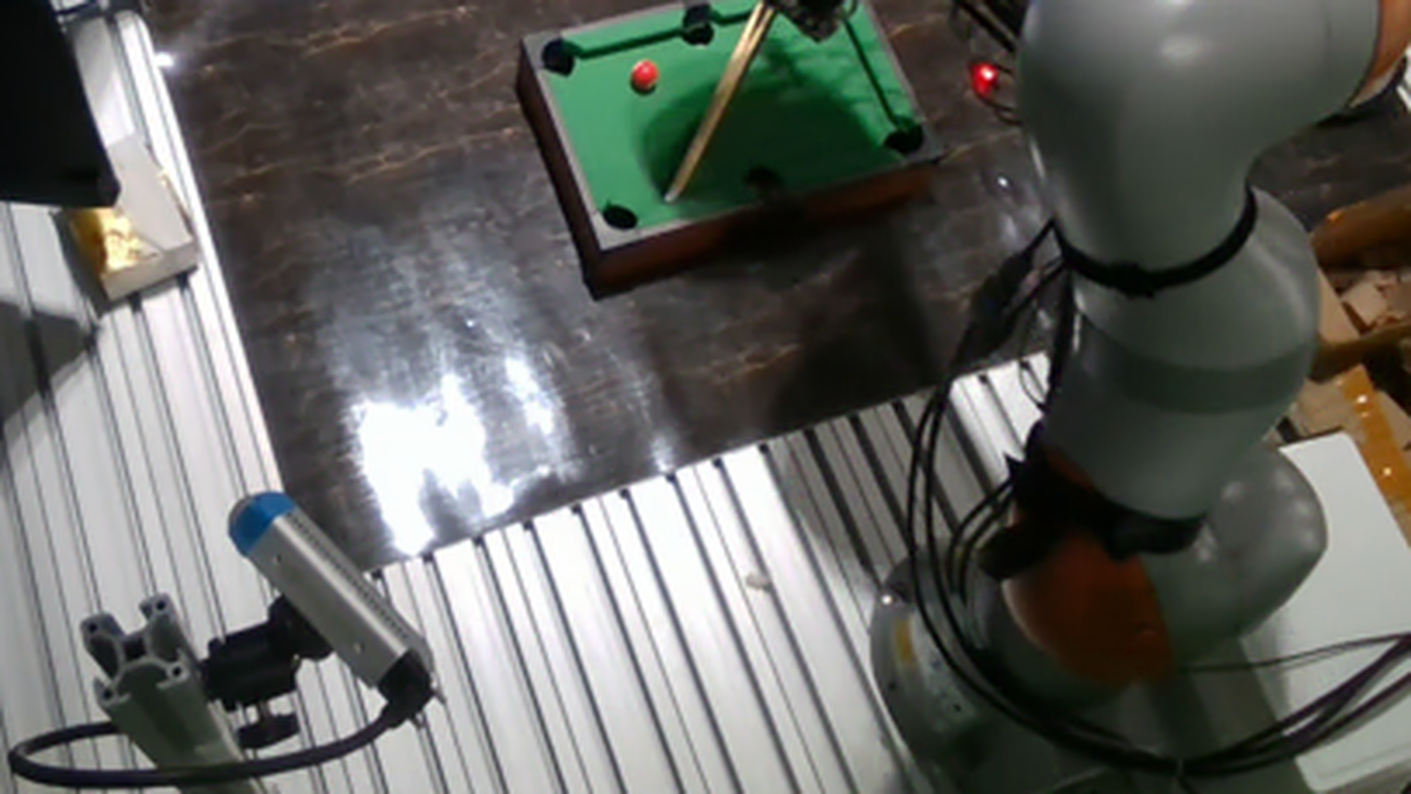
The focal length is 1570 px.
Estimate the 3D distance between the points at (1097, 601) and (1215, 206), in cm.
27.6
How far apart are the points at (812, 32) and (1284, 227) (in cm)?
54.2
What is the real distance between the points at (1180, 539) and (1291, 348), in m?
0.133
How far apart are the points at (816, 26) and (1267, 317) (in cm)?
55.3
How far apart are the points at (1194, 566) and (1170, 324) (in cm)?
17.3
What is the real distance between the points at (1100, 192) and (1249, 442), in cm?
20.6
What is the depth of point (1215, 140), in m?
0.767
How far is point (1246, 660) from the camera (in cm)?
97.2
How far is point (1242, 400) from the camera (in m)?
0.873
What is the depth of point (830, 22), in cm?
133.9
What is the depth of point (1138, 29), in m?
0.751
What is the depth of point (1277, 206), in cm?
85.3
